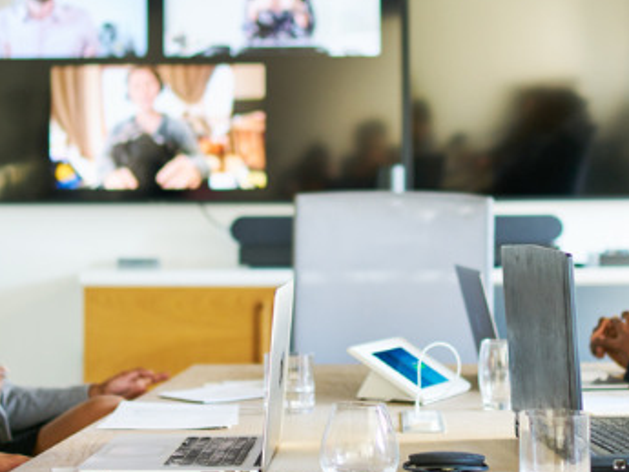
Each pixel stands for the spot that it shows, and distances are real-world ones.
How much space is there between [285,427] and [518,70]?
3.23m

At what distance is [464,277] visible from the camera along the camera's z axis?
285 cm

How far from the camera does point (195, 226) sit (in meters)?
5.10

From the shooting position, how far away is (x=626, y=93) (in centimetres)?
491

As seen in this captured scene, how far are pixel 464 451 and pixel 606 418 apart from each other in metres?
0.36

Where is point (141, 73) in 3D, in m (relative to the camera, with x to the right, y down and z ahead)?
(-0.72, -0.68, 4.95)

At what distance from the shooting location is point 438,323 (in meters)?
3.19

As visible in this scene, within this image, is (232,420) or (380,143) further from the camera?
(380,143)

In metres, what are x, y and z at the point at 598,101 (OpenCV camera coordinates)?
(1.19, -0.56, 4.91)

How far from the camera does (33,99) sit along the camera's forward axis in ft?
16.4

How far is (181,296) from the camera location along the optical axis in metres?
4.60

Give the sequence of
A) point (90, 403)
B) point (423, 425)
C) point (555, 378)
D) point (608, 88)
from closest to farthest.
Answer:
1. point (555, 378)
2. point (423, 425)
3. point (90, 403)
4. point (608, 88)

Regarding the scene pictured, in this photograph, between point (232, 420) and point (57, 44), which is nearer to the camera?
point (232, 420)

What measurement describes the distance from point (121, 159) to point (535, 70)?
1.77 m

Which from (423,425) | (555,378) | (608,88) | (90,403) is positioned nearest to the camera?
(555,378)

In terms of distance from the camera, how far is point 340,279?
10.6ft

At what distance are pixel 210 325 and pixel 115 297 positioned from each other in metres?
0.39

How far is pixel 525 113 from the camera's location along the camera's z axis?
16.2ft

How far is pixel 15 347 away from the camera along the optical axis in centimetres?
512

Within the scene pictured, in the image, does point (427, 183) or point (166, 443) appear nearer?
point (166, 443)

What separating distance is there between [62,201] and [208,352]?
967mm

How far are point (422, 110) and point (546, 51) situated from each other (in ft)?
1.88

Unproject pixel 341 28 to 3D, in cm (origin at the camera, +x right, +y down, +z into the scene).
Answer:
(12, -87, 494)
